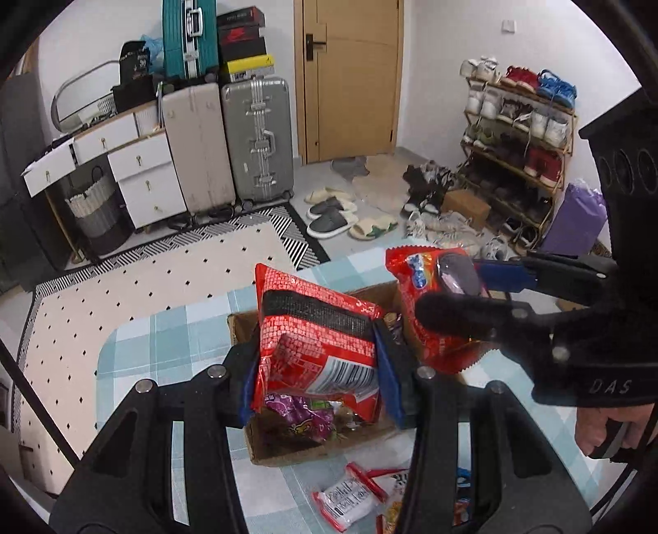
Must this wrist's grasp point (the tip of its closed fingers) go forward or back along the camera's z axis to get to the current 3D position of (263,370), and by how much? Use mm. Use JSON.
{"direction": "back", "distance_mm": 43}

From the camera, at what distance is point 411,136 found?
2509mm

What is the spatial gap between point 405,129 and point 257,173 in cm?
196.0

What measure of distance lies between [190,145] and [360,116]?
1.73 meters

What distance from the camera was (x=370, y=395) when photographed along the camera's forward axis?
4.32 inches

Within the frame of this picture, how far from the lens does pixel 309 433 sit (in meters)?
0.28

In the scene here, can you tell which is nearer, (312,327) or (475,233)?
(312,327)

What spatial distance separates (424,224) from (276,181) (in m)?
1.05

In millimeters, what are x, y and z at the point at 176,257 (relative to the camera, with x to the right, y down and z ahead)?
(-900, -12, 1386)

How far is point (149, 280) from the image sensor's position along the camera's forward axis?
4.062 ft

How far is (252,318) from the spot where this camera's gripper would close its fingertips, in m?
0.23

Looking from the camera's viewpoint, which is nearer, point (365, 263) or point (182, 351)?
point (182, 351)

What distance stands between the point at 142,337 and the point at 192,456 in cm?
49.2

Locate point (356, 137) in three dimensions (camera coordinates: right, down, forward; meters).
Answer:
(0.362, -1.285, 2.421)

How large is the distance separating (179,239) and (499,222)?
2.28 meters

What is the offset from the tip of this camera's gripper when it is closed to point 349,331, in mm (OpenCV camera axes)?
(13, -2, -20)

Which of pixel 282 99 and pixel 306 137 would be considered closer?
pixel 282 99

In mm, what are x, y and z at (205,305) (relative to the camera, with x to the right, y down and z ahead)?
(-239, 94, 474)

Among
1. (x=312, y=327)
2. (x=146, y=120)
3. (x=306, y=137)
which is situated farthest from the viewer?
(x=306, y=137)

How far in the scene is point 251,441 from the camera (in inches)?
7.96

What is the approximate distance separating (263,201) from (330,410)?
5.433 feet

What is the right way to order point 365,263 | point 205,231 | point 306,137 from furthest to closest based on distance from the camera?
point 306,137 → point 205,231 → point 365,263

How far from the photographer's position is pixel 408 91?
225.0 centimetres

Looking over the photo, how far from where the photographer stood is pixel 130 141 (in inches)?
42.53

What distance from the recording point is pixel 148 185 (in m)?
1.30

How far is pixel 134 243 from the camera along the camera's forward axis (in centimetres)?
149.4

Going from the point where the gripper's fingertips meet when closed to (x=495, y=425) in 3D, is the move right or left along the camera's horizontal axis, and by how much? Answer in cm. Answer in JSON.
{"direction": "right", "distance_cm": 5.3}
